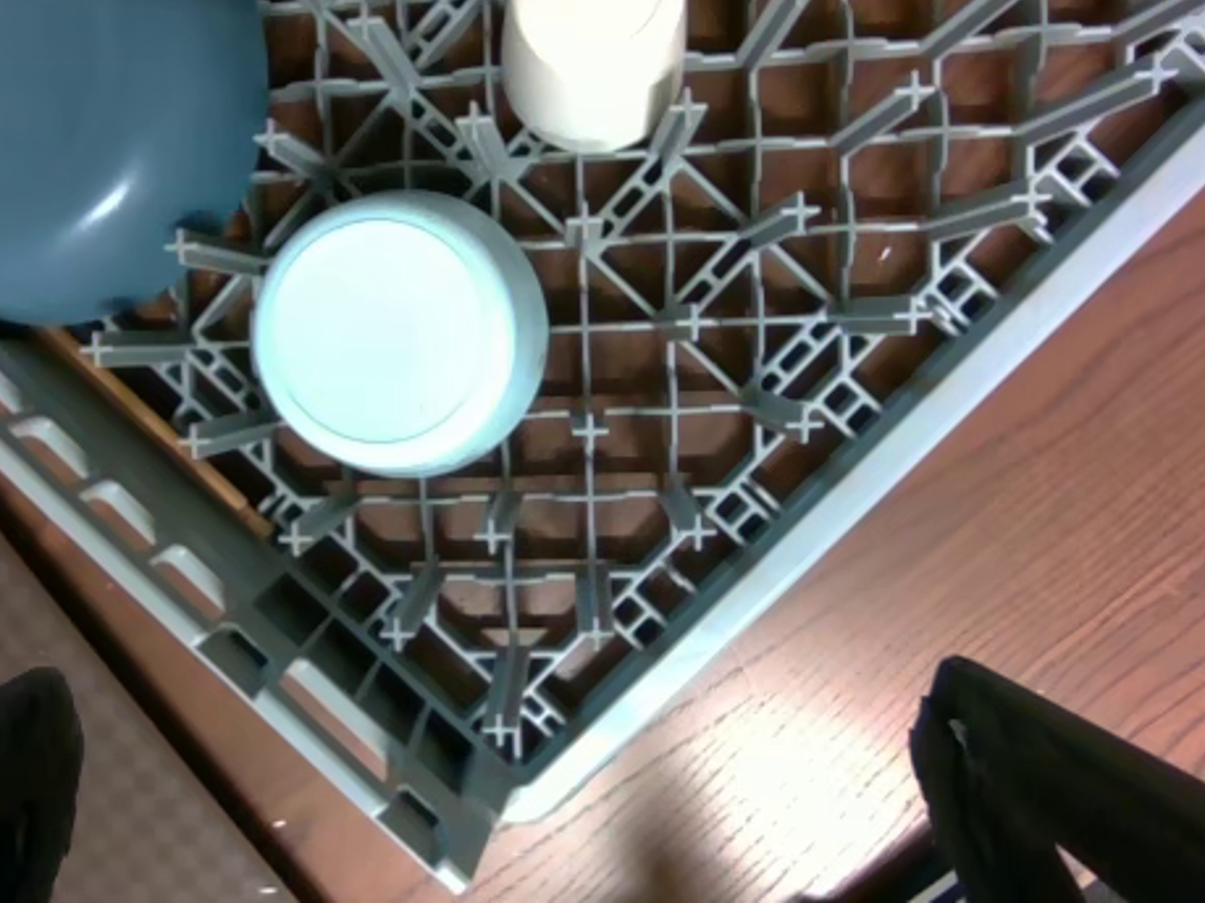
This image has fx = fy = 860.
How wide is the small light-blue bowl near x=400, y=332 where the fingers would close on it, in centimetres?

11.2

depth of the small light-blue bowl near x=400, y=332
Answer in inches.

12.2

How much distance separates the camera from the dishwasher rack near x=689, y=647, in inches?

15.0

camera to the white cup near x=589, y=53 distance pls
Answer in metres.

0.286

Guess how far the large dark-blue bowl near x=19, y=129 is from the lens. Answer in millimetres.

312

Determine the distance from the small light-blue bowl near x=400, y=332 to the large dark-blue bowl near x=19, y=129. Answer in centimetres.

16.0

